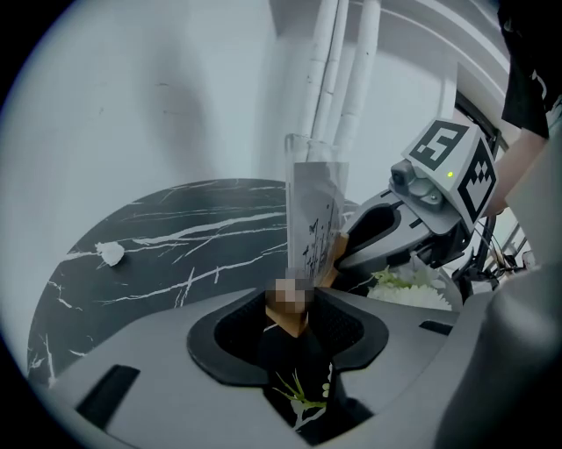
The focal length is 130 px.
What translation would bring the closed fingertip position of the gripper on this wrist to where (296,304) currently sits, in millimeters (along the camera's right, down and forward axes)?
(1, 1, -28)

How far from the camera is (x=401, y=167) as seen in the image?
0.103 meters

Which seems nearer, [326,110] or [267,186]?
[267,186]

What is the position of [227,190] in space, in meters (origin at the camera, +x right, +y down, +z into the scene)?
(-0.142, -0.087, 0.322)

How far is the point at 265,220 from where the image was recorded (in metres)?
0.241

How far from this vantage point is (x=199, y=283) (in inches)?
4.97

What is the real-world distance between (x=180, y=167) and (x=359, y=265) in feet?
1.611

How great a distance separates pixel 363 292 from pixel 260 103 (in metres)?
0.881

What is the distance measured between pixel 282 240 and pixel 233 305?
0.142 m

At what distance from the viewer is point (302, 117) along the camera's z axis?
46.1cm

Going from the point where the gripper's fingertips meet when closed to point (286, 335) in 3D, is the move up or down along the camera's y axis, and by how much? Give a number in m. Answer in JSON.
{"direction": "down", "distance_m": 0.047}

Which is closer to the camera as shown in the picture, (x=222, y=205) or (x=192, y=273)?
(x=192, y=273)

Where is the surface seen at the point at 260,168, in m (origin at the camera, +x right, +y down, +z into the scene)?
(-0.141, -0.352, 0.792)

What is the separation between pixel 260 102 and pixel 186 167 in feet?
1.818

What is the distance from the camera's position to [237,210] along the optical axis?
10.05 inches

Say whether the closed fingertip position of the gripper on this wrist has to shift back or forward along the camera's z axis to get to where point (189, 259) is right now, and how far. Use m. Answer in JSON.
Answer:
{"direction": "forward", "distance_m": 0.038}

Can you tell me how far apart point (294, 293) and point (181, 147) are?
468 millimetres

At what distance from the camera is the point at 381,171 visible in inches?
24.86

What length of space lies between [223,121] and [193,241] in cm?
49.2

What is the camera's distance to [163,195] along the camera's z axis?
26.3cm

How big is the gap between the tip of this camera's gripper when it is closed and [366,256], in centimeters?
7.8

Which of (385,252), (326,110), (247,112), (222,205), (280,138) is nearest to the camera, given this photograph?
(385,252)

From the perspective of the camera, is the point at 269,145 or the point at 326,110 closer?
the point at 326,110

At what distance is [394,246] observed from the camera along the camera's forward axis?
9.9 cm

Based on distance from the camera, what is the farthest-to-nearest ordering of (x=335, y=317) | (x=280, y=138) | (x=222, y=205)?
(x=280, y=138) → (x=222, y=205) → (x=335, y=317)

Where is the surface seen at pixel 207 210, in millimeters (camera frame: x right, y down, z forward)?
(-147, -28, 239)

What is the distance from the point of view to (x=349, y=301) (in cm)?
6.6
